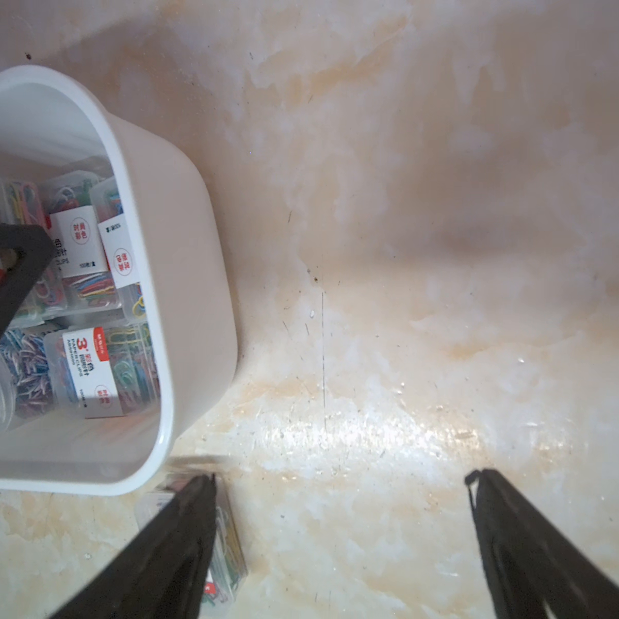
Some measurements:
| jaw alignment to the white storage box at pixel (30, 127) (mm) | left 146, up 85 |
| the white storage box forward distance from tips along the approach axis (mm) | 114 |
